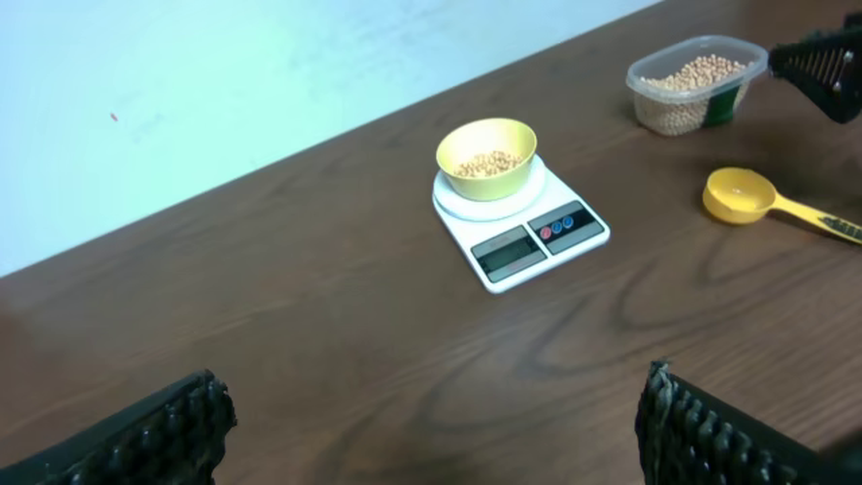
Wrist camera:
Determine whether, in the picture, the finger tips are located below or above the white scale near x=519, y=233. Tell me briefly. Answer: The finger tips appear below the white scale near x=519, y=233 in the picture.
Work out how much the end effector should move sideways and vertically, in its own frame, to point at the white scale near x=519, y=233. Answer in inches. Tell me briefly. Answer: You'd move 3.8in right and 5.4in down.
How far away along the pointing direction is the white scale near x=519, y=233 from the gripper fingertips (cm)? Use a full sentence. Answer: The forward distance from the fingertips along the tool axis to the white scale near x=519, y=233 is 37.9cm.
